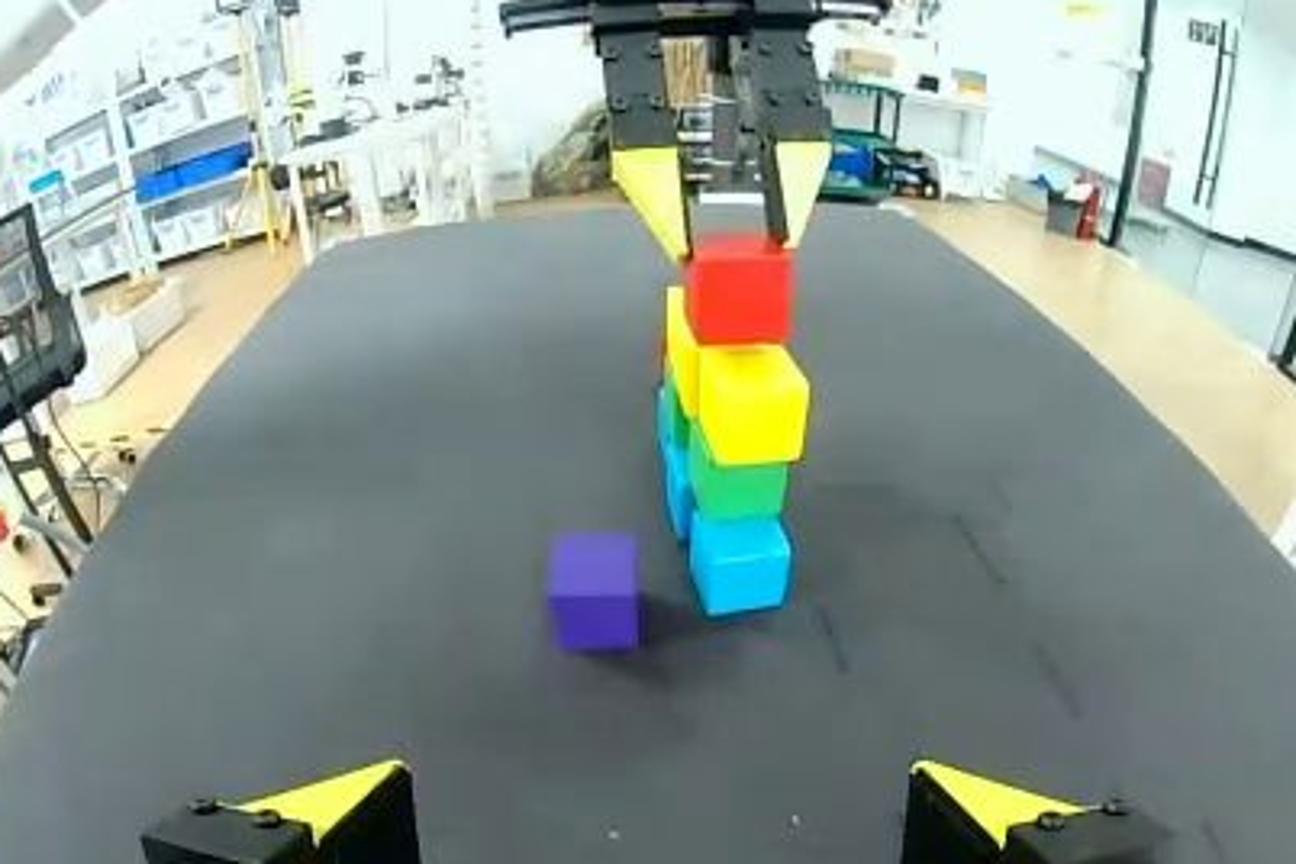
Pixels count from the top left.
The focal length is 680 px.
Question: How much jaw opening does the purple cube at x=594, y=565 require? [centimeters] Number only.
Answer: 3

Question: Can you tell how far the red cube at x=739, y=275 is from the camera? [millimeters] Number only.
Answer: 200

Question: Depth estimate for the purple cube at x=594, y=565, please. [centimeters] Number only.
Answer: 23

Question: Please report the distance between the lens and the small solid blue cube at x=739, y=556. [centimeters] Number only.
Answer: 24

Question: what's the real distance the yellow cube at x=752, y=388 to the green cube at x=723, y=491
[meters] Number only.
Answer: 0.04

